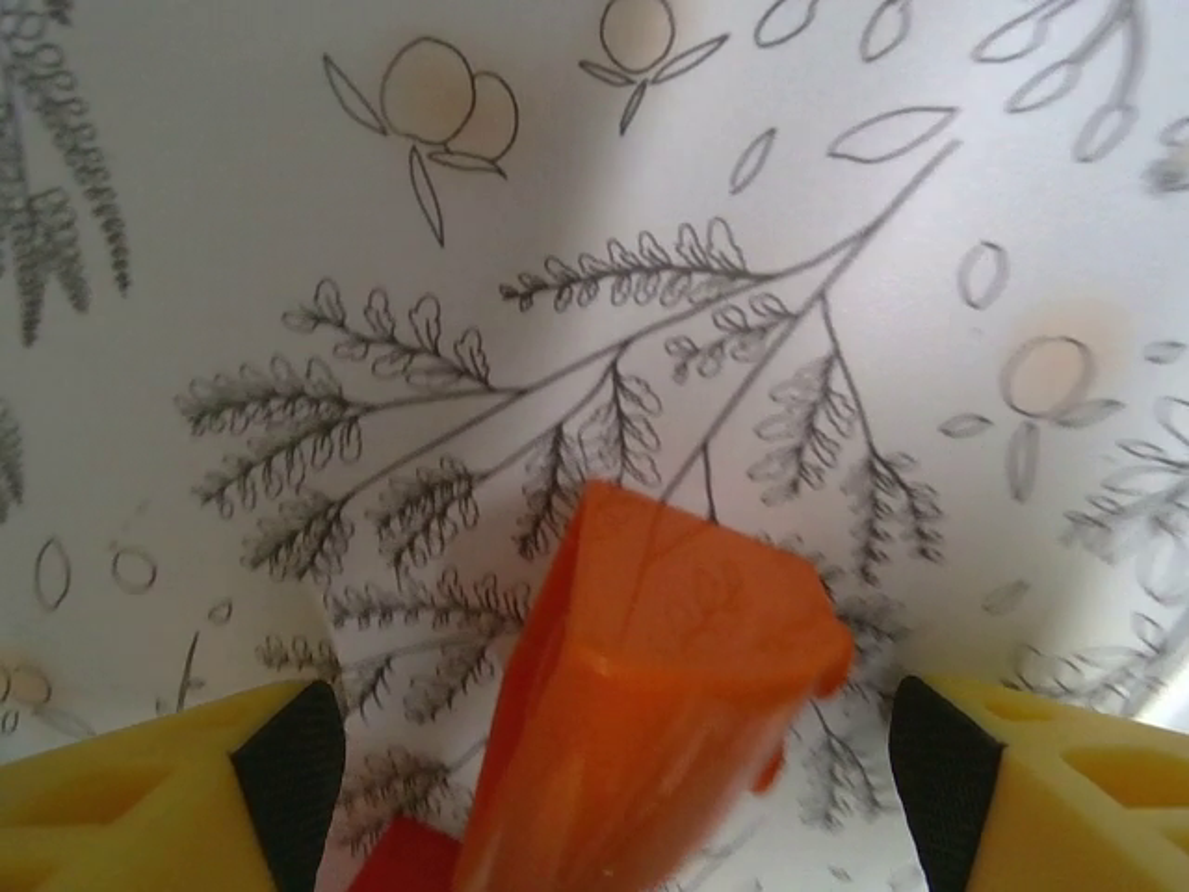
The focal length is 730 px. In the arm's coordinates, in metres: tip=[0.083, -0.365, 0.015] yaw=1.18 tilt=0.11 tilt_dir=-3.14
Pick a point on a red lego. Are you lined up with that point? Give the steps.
Red lego: at (400, 859)
Where the gripper would land: (614, 712)
Offset right in the image ≈ -0.032 m
Offset up in the image ≈ -0.028 m
Image right, in the arm's axes = (cos(yaw), sin(yaw)) = (cos(1.18), sin(1.18)) = (0.381, 0.925)
Image up, in the arm's axes = (-sin(yaw), cos(yaw)) = (-0.925, 0.381)
Move = offset right × image right + offset up × image up = -0.032 × (0.381, 0.925) + (-0.028) × (-0.925, 0.381) = (0.014, -0.040) m
New position = tip + move = (0.083, -0.365) + (0.014, -0.040) = (0.097, -0.405) m
Distance to move = √(0.014² + (-0.040)²) = 0.042 m
Lined up (within 0.02 m)? 0.042 ≥ 0.02, so no
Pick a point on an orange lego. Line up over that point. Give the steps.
Orange lego: at (653, 707)
Where the gripper would land: (614, 712)
Offset right in the image ≈ 0.005 m
Offset up in the image ≈ 0.025 m
Image right, in the arm's axes = (cos(yaw), sin(yaw)) = (cos(1.18), sin(1.18)) = (0.381, 0.925)
Image up, in the arm's axes = (-sin(yaw), cos(yaw)) = (-0.925, 0.381)
Move = offset right × image right + offset up × image up = 0.005 × (0.381, 0.925) + 0.025 × (-0.925, 0.381) = (-0.021, 0.014) m
New position = tip + move = (0.083, -0.365) + (-0.021, 0.014) = (0.062, -0.351) m
Distance to move = √((-0.021)² + 0.014²) = 0.025 m
Lined up before moving (within 0.02 m)? 0.025 ≥ 0.02, so no
